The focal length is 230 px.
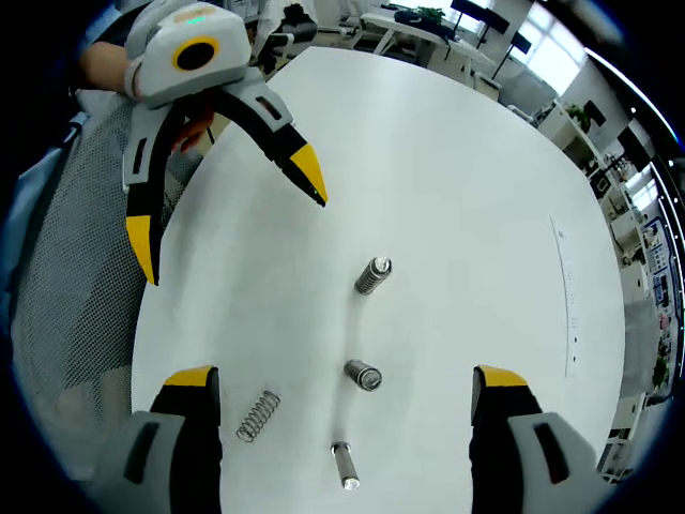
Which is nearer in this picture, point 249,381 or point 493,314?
point 249,381

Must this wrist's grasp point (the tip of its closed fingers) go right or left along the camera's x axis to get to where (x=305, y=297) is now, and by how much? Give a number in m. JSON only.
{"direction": "left", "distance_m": 0.040}

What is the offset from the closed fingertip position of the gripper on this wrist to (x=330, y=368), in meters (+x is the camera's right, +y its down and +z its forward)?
(-0.018, 0.025, 0.051)

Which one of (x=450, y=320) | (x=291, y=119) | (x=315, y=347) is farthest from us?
(x=450, y=320)

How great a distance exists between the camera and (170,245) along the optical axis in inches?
7.42

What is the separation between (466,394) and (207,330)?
10.21 inches

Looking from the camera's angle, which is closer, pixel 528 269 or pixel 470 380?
pixel 470 380

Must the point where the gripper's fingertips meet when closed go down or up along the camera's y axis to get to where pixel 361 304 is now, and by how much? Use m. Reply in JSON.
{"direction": "up", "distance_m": 0.027}

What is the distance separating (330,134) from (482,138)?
30.4 cm

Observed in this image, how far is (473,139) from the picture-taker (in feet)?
1.062

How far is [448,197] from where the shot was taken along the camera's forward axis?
0.258m

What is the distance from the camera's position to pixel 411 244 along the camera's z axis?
226 millimetres

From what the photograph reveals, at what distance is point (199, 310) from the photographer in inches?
6.87

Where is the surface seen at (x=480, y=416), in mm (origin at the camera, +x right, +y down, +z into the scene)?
(52, 59, 62)

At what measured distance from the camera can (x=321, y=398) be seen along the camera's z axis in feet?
0.547

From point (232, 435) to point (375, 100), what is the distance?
1.634 ft

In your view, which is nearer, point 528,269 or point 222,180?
point 222,180

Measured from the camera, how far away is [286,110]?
14.2 cm

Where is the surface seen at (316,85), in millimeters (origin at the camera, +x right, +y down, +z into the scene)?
(-56, -330, 315)

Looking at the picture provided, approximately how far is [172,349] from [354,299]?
0.605ft

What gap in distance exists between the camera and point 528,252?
0.255 metres

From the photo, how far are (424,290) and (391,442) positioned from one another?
0.152 meters

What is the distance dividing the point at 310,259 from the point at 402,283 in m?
0.090

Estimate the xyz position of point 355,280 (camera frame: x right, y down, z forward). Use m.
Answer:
(0.008, 0.013, 0.206)

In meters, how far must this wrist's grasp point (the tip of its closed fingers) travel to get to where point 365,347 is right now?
0.063

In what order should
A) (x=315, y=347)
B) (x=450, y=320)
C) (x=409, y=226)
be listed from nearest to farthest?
1. (x=315, y=347)
2. (x=450, y=320)
3. (x=409, y=226)

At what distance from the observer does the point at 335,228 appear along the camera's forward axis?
220 mm
